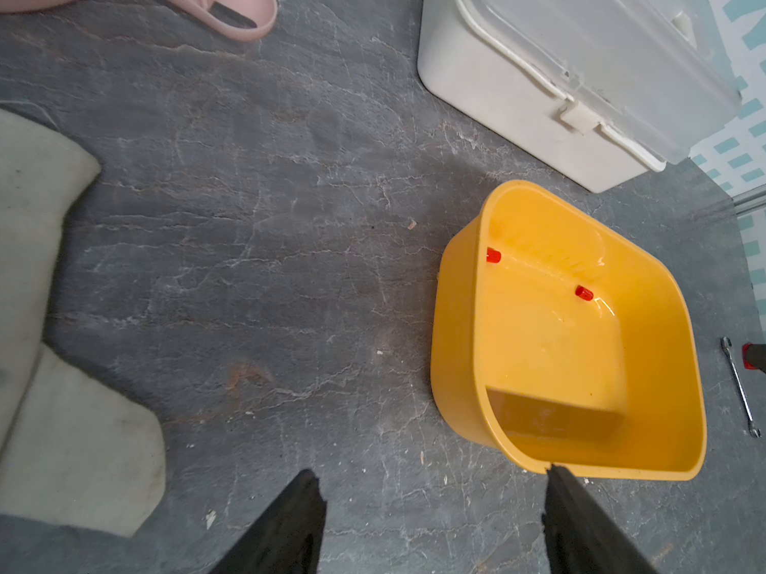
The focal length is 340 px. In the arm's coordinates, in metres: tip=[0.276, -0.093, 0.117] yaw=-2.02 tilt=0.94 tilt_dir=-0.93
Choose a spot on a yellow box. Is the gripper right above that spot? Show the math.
Yellow box: pixel (563, 376)
Going straight down, the gripper lands at: (320, 458)
Error right in the picture ≈ 0.199 m
Error up in the picture ≈ 0.050 m
Picture right, in the arm's axes = (cos(yaw), sin(yaw)) = (cos(-2.02), sin(-2.02)) = (-0.434, -0.901)
Picture up, in the arm's axes = (-sin(yaw), cos(yaw)) = (0.901, -0.434)
Move = error right · picture right + error up · picture up = 0.199 · (-0.434, -0.901) + 0.050 · (0.901, -0.434) = (-0.041, -0.201) m
Goal = tip + move = (0.276, -0.093) + (-0.041, -0.201) = (0.235, -0.294) m
Distance to move = √((-0.041)² + (-0.201)²) = 0.205 m
Lined up (within 0.02 m)? 0.205 ≥ 0.02, so no
